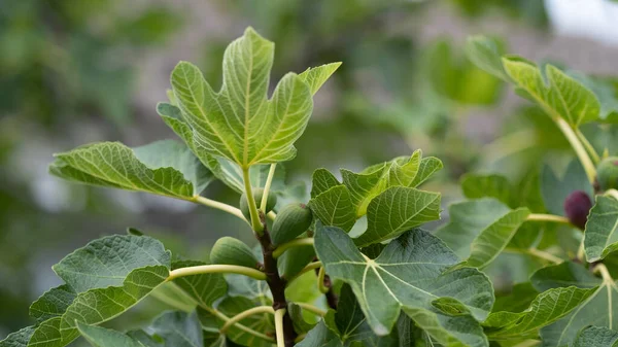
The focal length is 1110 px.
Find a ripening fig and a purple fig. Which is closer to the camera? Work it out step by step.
Ripening fig: pixel (233, 252), depth: about 87.0 cm
Purple fig: pixel (578, 208), depth: about 100.5 cm
Compare the depths: 87.0 < 100.5
Closer to the camera: ripening fig
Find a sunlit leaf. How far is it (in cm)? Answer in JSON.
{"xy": [245, 106], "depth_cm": 79.1}
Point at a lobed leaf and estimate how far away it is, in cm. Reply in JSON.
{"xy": [536, 313], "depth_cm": 82.4}
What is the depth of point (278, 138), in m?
0.81
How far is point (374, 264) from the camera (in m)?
0.82
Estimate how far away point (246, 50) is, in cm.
76.5
